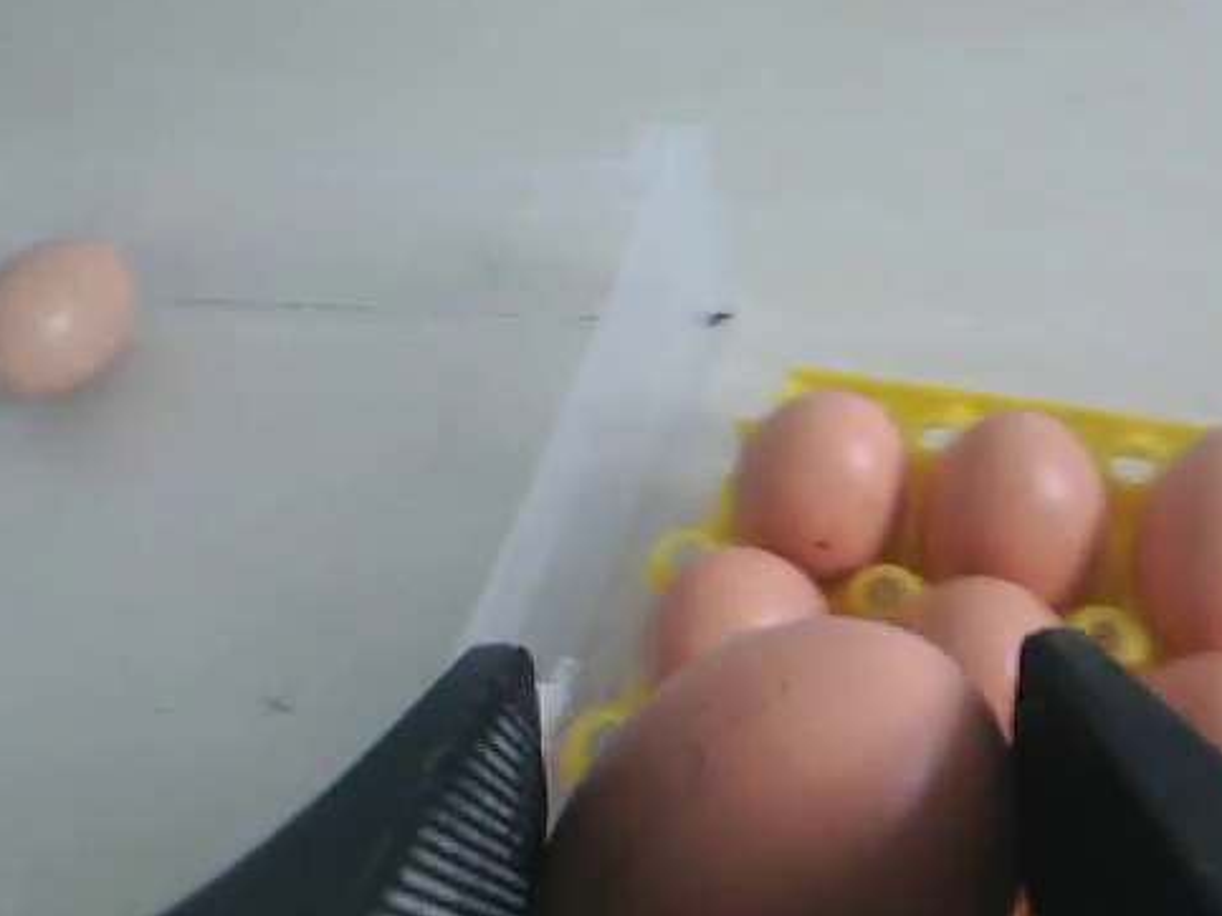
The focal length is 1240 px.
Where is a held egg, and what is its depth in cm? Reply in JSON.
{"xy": [788, 864], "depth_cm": 9.6}
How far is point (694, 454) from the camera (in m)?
0.375
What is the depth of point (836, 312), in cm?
41.1
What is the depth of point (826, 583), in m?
0.284
